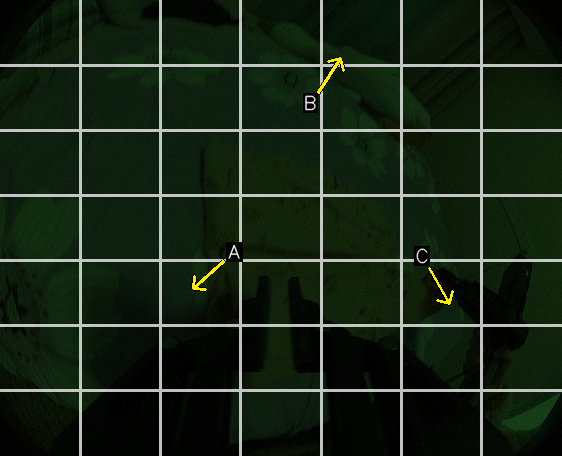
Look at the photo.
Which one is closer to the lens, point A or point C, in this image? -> point A
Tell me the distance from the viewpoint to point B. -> 56.4 centimetres
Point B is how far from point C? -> 88.7 centimetres
